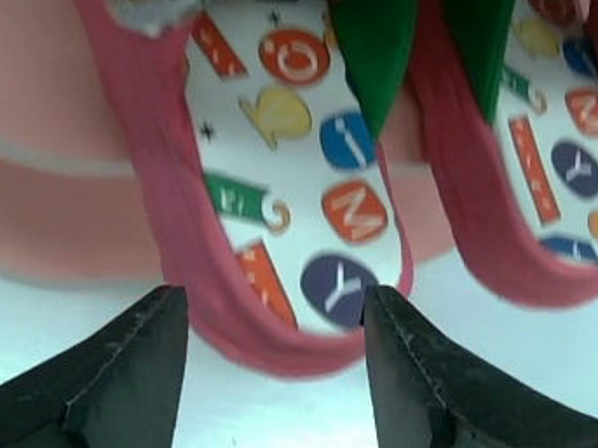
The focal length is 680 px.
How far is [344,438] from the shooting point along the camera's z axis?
0.442 m

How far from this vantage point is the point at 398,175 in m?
0.294

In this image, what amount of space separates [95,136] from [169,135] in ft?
0.138

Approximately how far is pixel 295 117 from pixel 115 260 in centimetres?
20.6

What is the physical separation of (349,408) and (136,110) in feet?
0.514

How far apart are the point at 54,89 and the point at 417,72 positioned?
14.3 cm

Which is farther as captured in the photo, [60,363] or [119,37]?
[119,37]

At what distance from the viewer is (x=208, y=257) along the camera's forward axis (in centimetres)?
20.9

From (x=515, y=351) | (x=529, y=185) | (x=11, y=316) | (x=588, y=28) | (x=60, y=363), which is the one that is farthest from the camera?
(x=515, y=351)

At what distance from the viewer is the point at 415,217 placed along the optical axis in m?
0.484

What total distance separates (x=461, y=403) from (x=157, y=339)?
4.9 centimetres

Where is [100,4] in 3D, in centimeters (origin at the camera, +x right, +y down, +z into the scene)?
(-6.9, -7.6, 23.5)

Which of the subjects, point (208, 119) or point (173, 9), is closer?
point (173, 9)

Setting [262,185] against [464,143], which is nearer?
[262,185]

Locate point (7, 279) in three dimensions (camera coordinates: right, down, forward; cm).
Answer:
(-17.1, 3.3, 39.9)

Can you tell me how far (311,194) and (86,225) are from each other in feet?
0.709

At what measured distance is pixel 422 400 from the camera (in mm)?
82

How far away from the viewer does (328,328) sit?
211 millimetres

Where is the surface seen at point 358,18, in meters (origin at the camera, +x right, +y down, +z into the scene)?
(0.021, -0.075, 0.247)

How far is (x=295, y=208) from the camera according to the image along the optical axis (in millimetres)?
221

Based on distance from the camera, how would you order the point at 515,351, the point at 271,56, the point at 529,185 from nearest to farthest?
the point at 271,56
the point at 529,185
the point at 515,351

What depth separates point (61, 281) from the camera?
1.273 ft

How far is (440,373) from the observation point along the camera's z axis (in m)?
0.092
